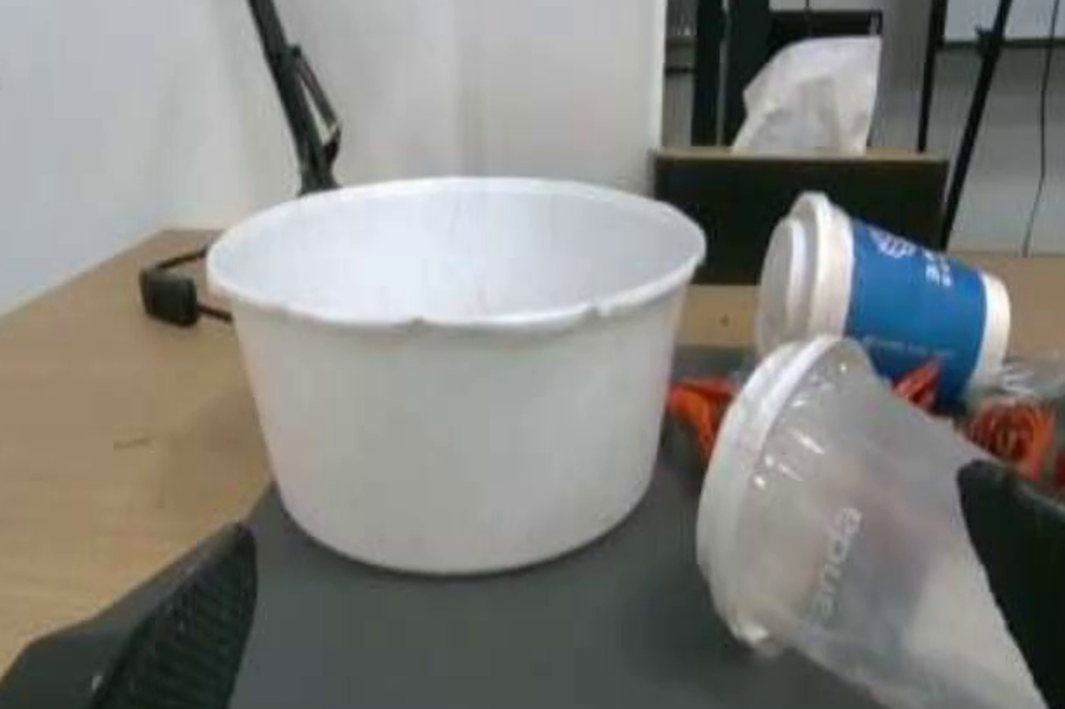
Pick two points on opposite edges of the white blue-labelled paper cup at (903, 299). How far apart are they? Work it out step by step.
Actual size ≈ 13.1 cm
Endpoints: (764, 268), (1009, 323)
Size in the image = √((1009 - 764)² + (323 - 268)²) = 251 px
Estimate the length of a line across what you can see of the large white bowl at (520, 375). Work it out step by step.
Actual size ≈ 17.4 cm
Endpoints: (248, 375), (668, 375)
Size in the image = 668 - 248 = 420 px
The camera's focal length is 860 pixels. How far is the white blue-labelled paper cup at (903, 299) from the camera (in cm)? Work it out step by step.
Depth = focal length × actual size / size in the image = 860 × 13.1 / 251 = 44.9 cm
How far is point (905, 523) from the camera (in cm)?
25.2
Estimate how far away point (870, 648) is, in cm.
25.8
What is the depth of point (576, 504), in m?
0.356
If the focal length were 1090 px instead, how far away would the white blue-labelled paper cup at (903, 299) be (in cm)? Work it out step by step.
Depth = focal length × actual size / size in the image = 1090 × 13.1 / 251 = 56.9 cm
